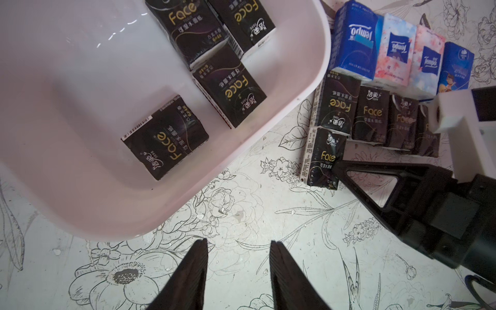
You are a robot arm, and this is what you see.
Vertically, in the gripper's view, how far is the box at [197, 36] from the jaws' center line? I need it in m. Reply in plain English. About 0.105m up.
How far ahead of the fingertips is the box at [197, 36], measured along the gripper's pointing direction? I need it in m. Reply in plain English. Still 0.125m.
Exercise: find the lateral displacement from the fingertips to the black packet at [168, 136]. I need it in m. Reply in plain English. 0.065m to the left, roughly.
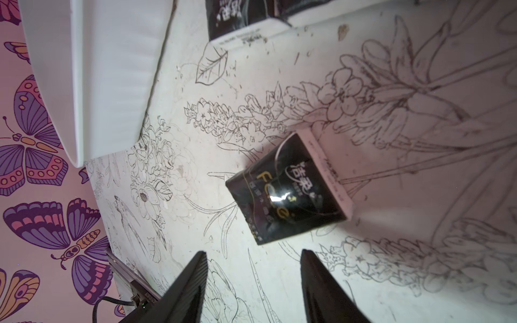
Vertically, in the gripper's view, how far is the black Face packet at [291, 197] from the jaws' center line? I need it in m. Reply in plain English. About 0.028m up.
How far ahead of the fingertips is the black Face packet at [291, 197], measured along the gripper's pointing direction? I need it in m. Reply in plain English. Still 0.014m.
Exercise: find the lateral displacement from the fingertips to the black Face packet at [291, 197]. I need it in m. Reply in plain English. 0.019m to the right, roughly.
